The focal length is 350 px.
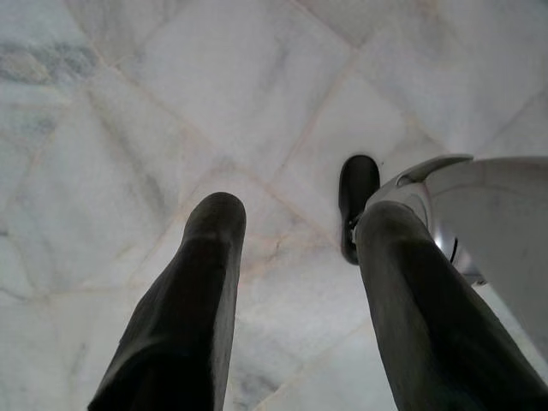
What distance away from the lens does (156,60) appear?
2.101 ft

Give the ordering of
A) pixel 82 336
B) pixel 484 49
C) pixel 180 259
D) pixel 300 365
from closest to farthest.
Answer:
pixel 180 259 < pixel 484 49 < pixel 300 365 < pixel 82 336

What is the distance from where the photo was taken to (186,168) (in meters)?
0.656

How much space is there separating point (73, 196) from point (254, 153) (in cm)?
38.6

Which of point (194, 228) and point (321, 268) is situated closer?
point (194, 228)

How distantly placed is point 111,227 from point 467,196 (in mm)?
658

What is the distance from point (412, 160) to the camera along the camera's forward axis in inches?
23.79

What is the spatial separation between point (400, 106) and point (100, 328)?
741 mm

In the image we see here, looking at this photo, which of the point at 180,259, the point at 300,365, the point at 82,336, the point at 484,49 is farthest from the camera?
the point at 82,336

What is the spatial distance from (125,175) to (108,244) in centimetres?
14.8

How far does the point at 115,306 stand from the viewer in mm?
712

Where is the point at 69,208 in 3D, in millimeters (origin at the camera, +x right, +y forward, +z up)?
(-420, 701, -8)

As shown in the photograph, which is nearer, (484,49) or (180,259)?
(180,259)

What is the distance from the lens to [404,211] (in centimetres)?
9.2

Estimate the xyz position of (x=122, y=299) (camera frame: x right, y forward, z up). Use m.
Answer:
(-0.314, 0.707, -0.195)

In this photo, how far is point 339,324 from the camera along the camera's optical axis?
2.135 ft

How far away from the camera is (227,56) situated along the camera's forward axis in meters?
0.622

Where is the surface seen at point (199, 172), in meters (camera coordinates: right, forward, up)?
(-0.143, 0.653, 0.061)

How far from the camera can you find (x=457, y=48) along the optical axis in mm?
579

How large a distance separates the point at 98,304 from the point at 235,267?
29.45 inches

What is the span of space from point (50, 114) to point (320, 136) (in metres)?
0.538

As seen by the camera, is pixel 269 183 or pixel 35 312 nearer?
pixel 269 183

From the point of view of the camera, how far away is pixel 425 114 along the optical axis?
59.6 cm
